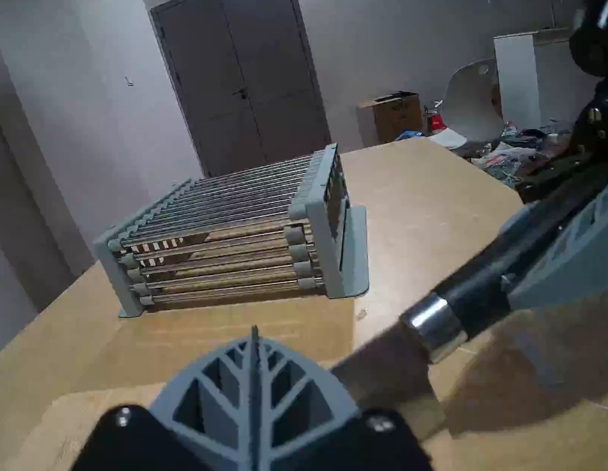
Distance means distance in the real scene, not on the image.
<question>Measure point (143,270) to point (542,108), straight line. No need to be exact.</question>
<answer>148 in</answer>
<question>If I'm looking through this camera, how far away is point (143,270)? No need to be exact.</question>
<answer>13 in</answer>
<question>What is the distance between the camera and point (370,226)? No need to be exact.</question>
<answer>17 in</answer>
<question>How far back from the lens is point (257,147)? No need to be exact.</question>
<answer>165 in</answer>
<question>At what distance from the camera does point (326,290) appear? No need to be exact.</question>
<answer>12 in</answer>
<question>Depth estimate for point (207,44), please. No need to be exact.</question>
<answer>149 in</answer>
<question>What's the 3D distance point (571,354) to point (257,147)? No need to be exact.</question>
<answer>166 in</answer>
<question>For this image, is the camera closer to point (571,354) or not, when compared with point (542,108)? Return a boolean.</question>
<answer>true</answer>
